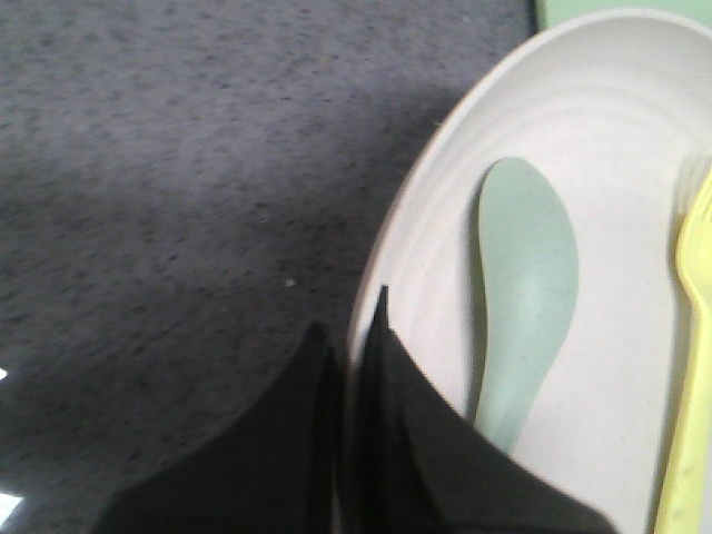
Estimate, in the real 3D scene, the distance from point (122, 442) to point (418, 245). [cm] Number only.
11.7
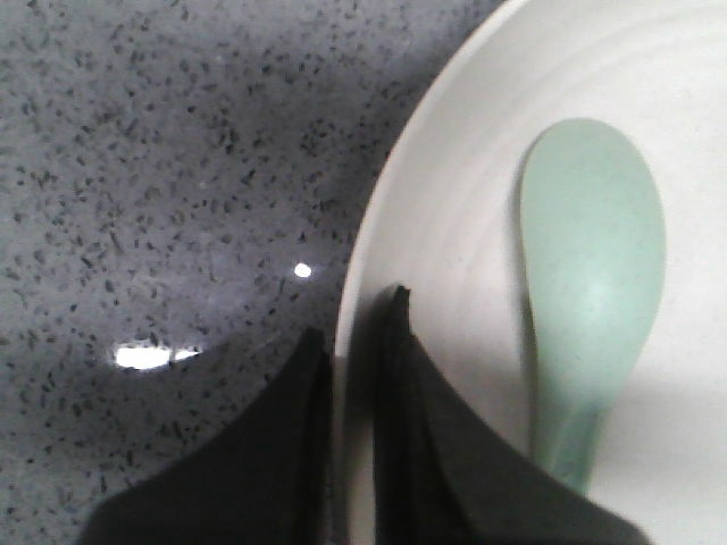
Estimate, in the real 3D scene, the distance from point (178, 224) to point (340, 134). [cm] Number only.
4.5
